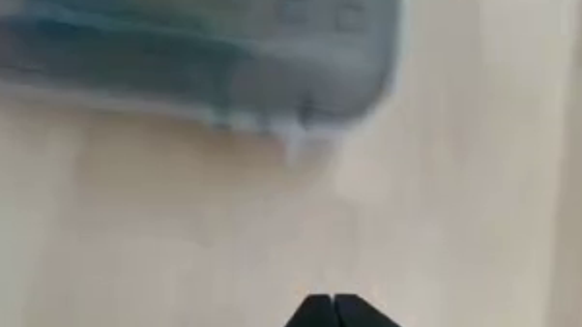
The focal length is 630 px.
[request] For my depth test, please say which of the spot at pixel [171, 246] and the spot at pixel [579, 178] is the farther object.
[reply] The spot at pixel [579, 178].
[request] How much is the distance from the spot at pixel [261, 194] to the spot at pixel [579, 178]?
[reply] 13.5 centimetres.
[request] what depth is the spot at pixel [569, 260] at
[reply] 25.6 centimetres.
